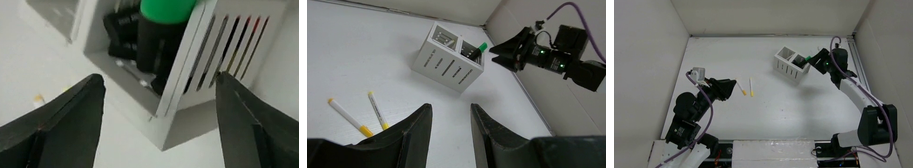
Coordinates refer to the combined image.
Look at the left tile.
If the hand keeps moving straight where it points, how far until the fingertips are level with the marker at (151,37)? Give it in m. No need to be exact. The marker at (151,37) lies ahead of the gripper tips, along the gripper axis, by 0.04 metres.
